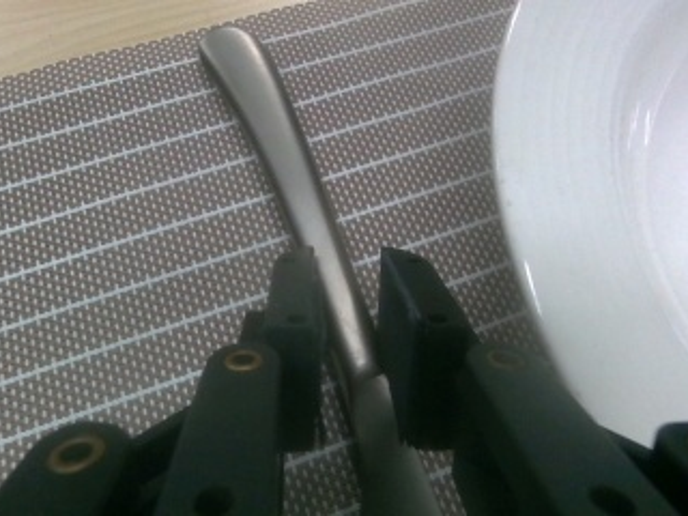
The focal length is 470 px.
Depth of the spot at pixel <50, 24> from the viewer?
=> 0.131 meters
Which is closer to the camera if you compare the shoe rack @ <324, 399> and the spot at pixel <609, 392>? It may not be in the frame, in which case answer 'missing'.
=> missing
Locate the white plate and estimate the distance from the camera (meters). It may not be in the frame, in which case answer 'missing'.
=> <646, 162>, 0.119 meters
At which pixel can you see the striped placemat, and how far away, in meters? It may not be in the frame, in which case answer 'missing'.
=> <65, 216>, 0.112 meters
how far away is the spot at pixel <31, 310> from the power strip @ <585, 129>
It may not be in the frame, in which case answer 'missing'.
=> missing
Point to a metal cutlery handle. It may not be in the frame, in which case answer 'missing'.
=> <278, 140>
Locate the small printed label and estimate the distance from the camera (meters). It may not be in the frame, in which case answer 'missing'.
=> missing
